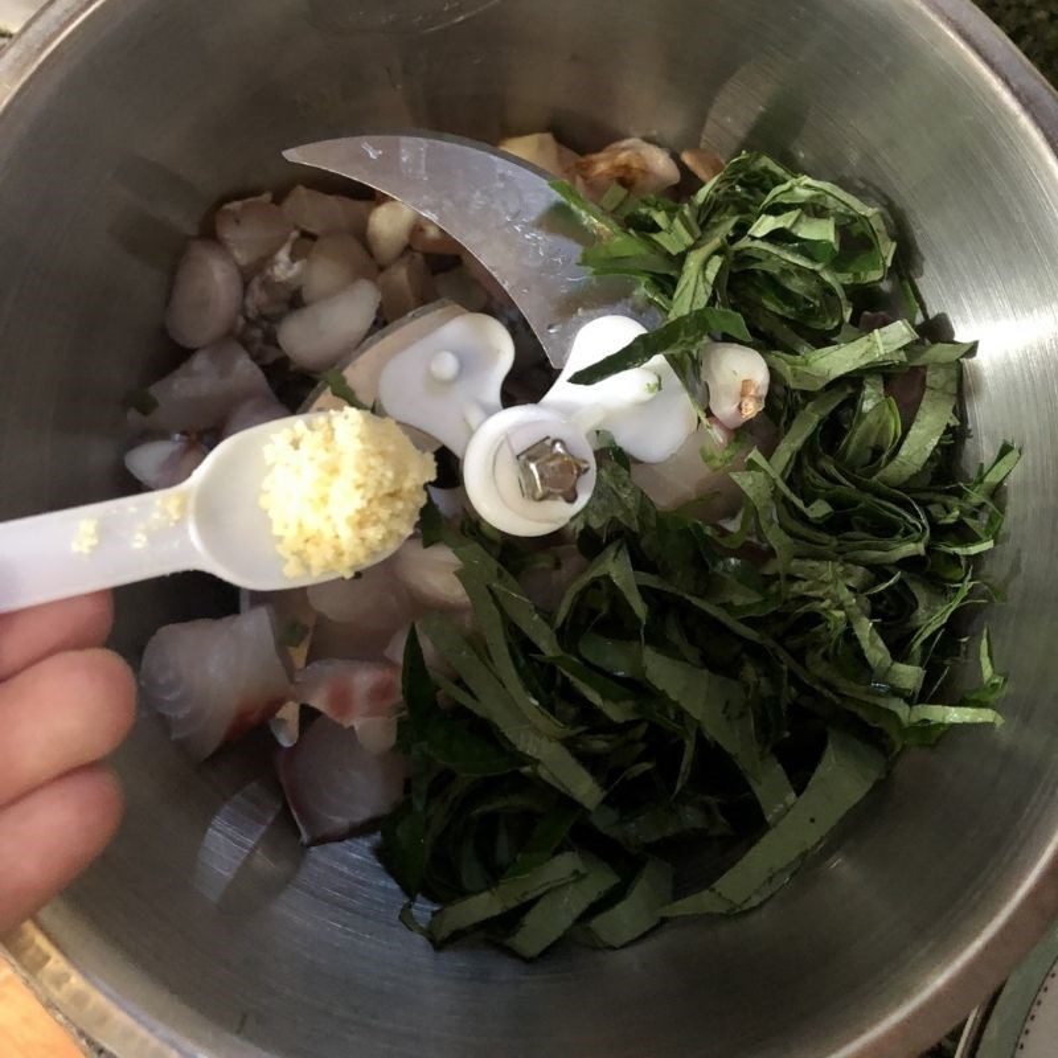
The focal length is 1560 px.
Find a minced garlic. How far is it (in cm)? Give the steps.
Pixel: (343, 491)
Opposite edges: (278, 550), (405, 434)
Size in pixels = √((405 − 278)² + (550 − 434)²) = 172 px
Physical size ≈ 2.7 cm
Distance = focal length × physical size / size in pixels = 1560 × 2.7 / 172 = 24.5 cm
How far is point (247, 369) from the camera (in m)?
0.292
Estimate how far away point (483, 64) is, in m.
0.285
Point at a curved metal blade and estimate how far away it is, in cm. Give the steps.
Pixel: (491, 222)
Opposite edges: (324, 140), (655, 325)
Size in pixels = √((655 − 324)² + (325 − 140)²) = 379 px
Physical size ≈ 6.9 cm
Distance = focal length × physical size / size in pixels = 1560 × 6.9 / 379 = 28.4 cm
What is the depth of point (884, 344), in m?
0.271
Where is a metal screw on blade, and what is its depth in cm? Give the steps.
Pixel: (550, 471)
Opposite edges: (519, 458), (577, 482)
Size in pixels = √((577 − 519)² + (482 − 458)²) = 63 px
Physical size ≈ 1.1 cm
Distance = focal length × physical size / size in pixels = 1560 × 1.1 / 63 = 27.2 cm
